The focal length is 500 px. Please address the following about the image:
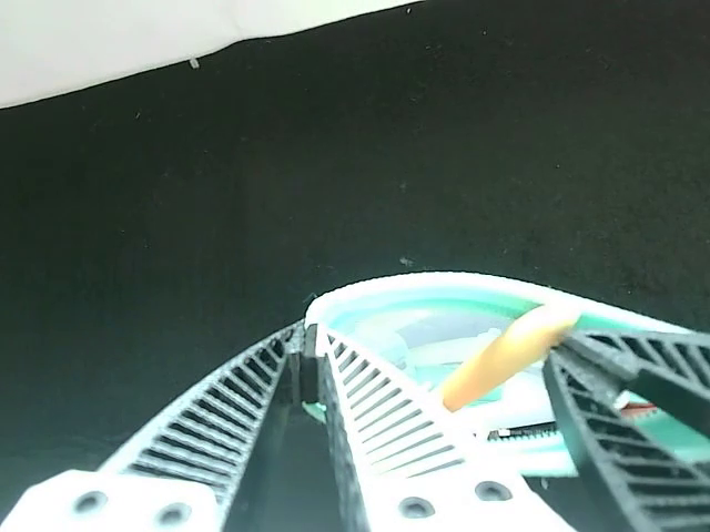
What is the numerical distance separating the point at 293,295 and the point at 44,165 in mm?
213

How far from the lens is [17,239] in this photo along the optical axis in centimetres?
36.1

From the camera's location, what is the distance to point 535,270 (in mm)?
300

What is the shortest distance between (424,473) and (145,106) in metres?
0.352

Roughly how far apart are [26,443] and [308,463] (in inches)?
7.56

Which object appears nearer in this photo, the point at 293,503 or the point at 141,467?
the point at 141,467

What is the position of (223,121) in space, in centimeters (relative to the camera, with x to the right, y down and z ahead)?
(-9.1, -10.1, 35.0)

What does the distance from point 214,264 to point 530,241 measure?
0.203 m

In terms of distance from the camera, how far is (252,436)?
0.322 ft

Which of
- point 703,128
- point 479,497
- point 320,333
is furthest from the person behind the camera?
point 703,128

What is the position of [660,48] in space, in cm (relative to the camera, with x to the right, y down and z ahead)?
(18.8, -13.4, 30.8)

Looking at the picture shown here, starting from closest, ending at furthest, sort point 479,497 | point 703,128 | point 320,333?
point 479,497 → point 320,333 → point 703,128

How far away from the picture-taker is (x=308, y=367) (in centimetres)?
13.2

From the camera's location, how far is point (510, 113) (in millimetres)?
317

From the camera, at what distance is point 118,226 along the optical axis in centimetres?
35.1

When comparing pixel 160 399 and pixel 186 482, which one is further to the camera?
pixel 160 399

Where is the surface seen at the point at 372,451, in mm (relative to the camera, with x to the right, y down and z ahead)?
(3, 34, 92)

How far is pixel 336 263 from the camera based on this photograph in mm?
321

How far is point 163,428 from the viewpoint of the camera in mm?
96

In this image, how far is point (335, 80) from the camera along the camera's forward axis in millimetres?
341

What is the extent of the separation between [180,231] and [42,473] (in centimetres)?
18.2

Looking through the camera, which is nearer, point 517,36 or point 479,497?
point 479,497
